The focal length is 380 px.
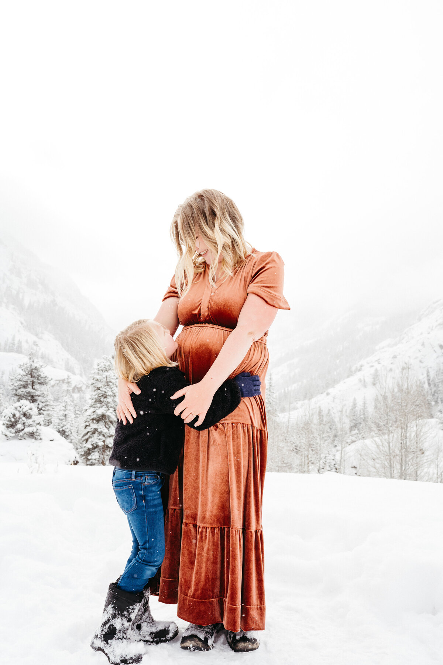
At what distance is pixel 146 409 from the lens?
1.99 metres

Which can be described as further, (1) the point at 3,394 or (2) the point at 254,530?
(1) the point at 3,394

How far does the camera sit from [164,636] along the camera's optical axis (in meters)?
1.94

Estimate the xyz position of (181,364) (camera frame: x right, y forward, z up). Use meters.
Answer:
(-0.23, 2.18, -0.19)

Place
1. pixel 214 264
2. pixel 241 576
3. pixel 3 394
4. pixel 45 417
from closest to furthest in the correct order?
pixel 241 576 → pixel 214 264 → pixel 45 417 → pixel 3 394

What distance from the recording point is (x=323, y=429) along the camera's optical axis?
48594mm

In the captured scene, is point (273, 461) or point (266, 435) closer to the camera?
point (266, 435)

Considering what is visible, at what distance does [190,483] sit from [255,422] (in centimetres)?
48

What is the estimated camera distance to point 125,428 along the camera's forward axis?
2.05 m

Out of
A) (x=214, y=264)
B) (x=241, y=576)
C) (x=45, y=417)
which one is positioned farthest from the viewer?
(x=45, y=417)

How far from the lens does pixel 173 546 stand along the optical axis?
2.08 meters

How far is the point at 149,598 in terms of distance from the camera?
242 centimetres

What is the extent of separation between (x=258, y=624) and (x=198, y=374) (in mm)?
1238

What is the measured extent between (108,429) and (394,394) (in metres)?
20.8

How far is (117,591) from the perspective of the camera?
1.86m

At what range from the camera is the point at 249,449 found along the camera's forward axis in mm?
1979

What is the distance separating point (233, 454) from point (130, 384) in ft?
2.18

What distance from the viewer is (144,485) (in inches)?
77.3

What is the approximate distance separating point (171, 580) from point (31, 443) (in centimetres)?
2197

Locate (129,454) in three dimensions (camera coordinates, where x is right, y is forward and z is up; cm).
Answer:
(-48, 196, -63)

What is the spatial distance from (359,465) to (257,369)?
36522 mm

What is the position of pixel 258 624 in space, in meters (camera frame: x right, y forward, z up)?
(0.18, 1.82, -1.40)
